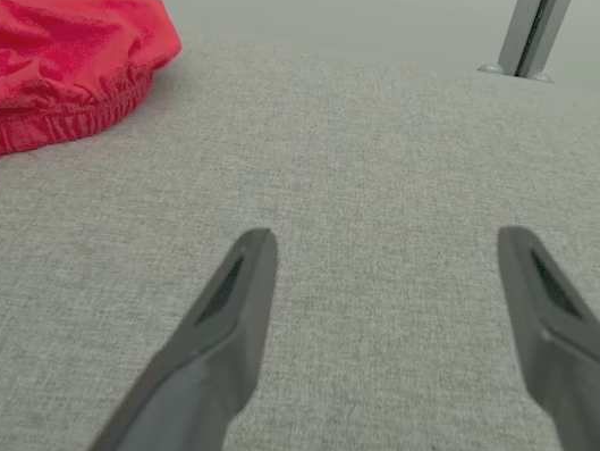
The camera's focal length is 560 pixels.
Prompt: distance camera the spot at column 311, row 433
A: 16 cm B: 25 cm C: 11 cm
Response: A

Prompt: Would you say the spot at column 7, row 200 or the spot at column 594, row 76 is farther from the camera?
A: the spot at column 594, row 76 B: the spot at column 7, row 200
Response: A

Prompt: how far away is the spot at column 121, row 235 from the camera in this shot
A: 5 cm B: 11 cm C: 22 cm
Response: C

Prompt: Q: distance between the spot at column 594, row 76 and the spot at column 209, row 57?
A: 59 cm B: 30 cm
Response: A

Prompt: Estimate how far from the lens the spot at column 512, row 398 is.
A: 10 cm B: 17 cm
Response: B

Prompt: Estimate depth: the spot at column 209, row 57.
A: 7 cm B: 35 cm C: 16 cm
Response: B

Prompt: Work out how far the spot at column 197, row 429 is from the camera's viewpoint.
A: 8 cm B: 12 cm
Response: A

